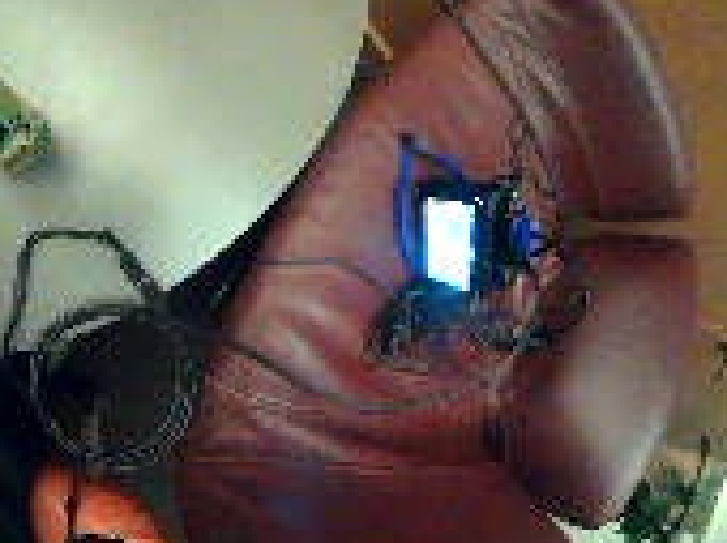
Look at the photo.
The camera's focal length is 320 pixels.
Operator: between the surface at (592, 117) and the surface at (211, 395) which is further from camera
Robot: I'd go with the surface at (592, 117).
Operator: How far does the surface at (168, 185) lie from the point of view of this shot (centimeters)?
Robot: Maybe 27.0cm.
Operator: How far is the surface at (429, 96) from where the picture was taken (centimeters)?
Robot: Roughly 38.6cm from the viewpoint.
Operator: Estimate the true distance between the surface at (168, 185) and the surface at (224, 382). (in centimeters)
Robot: Best guess: 19.9cm.
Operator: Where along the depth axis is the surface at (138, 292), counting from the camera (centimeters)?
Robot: Roughly 26.1cm from the viewpoint.
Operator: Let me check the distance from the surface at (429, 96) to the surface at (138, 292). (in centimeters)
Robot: That's roughly 41.2cm.
